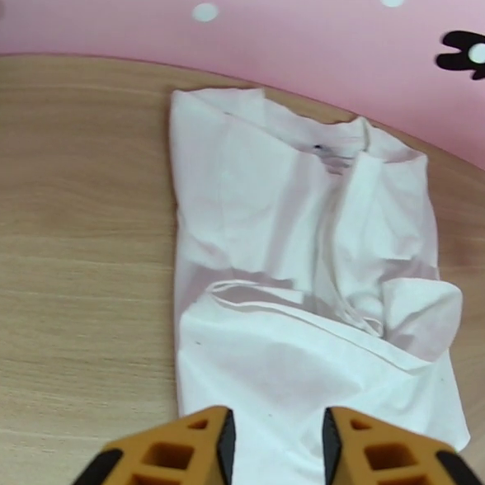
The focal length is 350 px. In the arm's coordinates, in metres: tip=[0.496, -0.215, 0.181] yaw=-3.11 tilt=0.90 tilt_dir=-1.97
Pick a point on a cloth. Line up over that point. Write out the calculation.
Cloth: at (266, 300)
Where the gripper would land: (166, 379)
Error right in the picture ≈ 0.075 m
Error up in the picture ≈ 0.066 m
Picture right, in the arm's axes = (cos(yaw), sin(yaw)) = (cos(-3.11), sin(-3.11)) = (-1.000, -0.032)
Picture up, in the arm's axes = (-sin(yaw), cos(yaw)) = (0.032, -1.000)
Move = error right × picture right + error up × picture up = 0.075 × (-1.000, -0.032) + 0.066 × (0.032, -1.000) = (-0.073, -0.068) m
New position = tip + move = (0.496, -0.215) + (-0.073, -0.068) = (0.423, -0.283) m
Length of the move = √((-0.073)² + (-0.068)²) = 0.100 m
Lined up before moving (within 0.02 m)? 0.100 ≥ 0.02, so no
